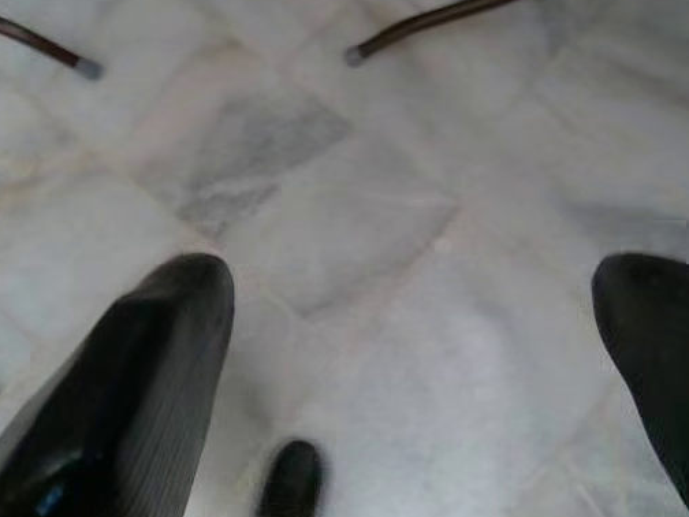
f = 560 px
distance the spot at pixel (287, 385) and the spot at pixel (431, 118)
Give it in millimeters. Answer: Estimated: 405 mm.
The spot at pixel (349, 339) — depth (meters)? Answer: Its depth is about 0.67 m.
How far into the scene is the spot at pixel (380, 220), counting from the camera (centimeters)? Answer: Looks like 71 cm.
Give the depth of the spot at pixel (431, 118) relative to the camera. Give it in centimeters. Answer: 77 cm, roughly.
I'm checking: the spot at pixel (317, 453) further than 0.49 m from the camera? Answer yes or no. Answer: yes
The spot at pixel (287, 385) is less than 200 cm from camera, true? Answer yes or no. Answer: yes
